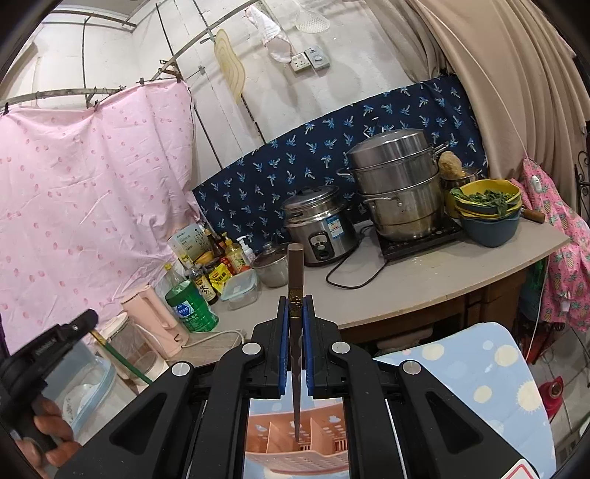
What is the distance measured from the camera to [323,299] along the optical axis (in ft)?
2.173

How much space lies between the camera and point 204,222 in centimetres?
121.6

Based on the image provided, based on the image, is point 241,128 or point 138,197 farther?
point 241,128

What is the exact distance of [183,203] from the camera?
1.054 meters

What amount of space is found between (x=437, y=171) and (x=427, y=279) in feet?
1.075

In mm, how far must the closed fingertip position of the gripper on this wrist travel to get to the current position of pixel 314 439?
237

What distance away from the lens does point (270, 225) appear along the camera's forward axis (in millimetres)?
1175

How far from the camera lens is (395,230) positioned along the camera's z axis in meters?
0.658

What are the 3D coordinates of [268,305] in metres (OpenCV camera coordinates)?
(-0.096, 0.197, 0.757)

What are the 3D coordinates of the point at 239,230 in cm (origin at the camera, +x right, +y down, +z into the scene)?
(-31.3, -9.6, 121.7)

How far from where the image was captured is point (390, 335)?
658 mm

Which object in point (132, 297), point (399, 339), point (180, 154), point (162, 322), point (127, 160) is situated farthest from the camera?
point (180, 154)

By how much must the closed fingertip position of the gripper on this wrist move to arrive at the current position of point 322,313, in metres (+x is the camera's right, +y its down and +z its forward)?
(0.069, 0.144, 0.480)

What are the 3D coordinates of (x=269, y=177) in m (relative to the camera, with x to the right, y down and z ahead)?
(-0.127, -0.327, 1.026)

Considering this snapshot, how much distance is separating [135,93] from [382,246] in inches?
51.33

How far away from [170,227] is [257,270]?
531 mm

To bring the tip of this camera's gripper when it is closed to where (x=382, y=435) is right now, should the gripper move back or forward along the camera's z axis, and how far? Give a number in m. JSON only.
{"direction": "back", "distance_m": 0.094}

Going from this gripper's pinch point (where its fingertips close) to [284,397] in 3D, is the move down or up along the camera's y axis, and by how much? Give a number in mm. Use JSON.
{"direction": "down", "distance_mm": 293}

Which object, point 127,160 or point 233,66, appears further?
point 127,160

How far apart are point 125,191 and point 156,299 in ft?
1.796

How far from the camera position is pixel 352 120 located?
2.733 feet

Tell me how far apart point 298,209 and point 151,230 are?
0.667m

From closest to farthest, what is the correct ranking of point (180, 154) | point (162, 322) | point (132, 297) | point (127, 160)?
1. point (132, 297)
2. point (162, 322)
3. point (127, 160)
4. point (180, 154)

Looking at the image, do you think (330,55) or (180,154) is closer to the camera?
(330,55)

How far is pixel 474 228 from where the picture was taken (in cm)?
50.4

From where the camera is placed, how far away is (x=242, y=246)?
3.561ft

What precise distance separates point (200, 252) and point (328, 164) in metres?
0.752
